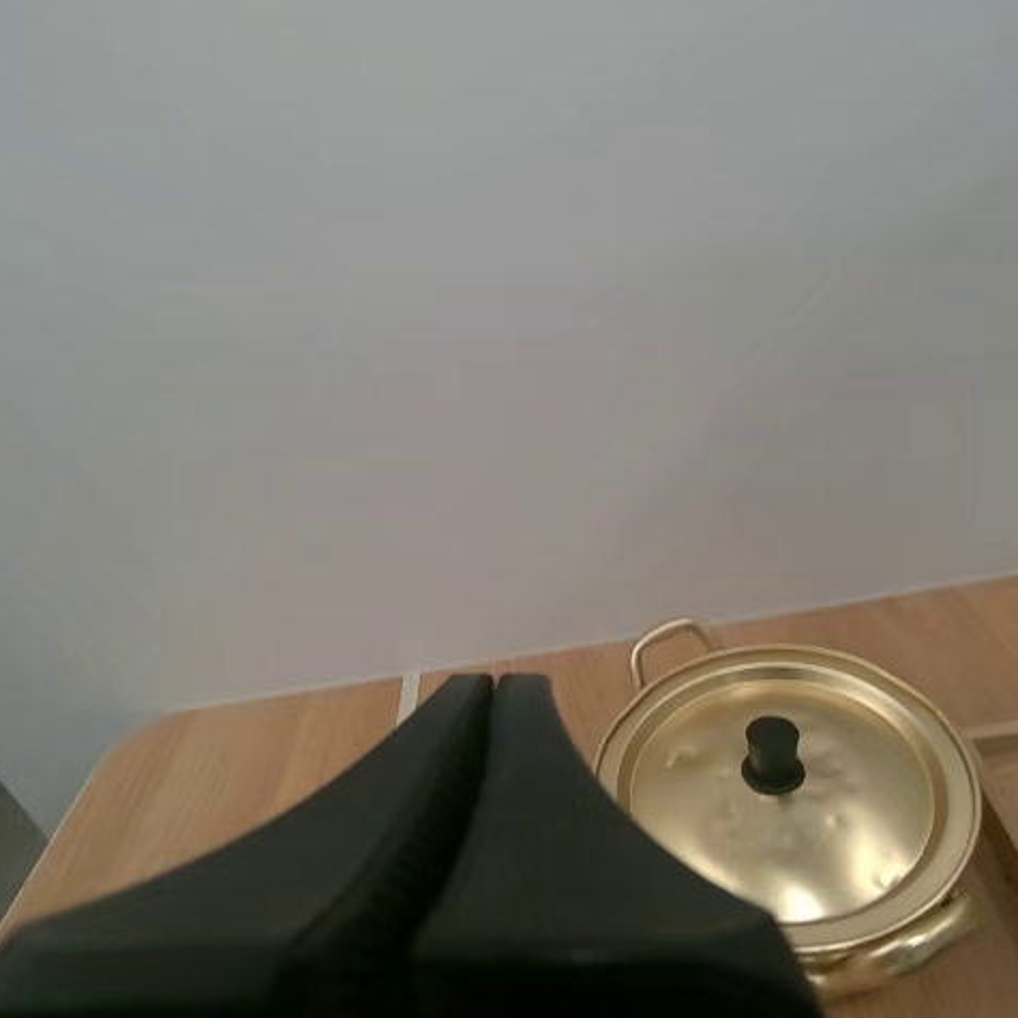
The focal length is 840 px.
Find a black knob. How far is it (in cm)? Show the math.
Pixel: (774, 770)
Opposite edges: (773, 716), (773, 794)
Size in the image = 794 - 716 = 78 px
Physical size ~ 3.3 cm
Depth = focal length * physical size / size in the image = 840 * 3.3 / 78 = 35.5 cm
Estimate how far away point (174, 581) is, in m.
0.54
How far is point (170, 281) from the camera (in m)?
0.44
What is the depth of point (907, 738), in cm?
38.5
